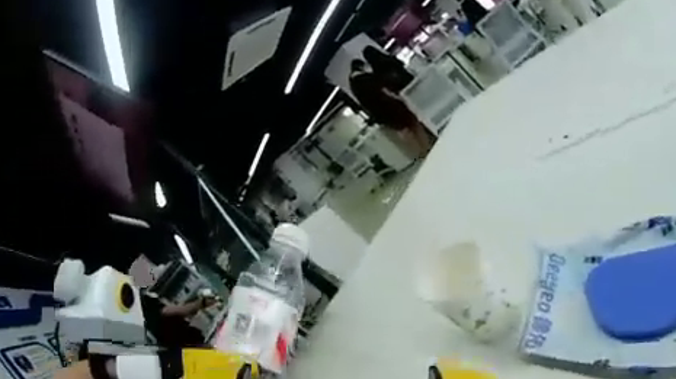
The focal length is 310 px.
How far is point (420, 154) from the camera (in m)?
3.982
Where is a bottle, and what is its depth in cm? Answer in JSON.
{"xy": [258, 328], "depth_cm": 19.9}
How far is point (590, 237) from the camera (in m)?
0.219
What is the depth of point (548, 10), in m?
1.458
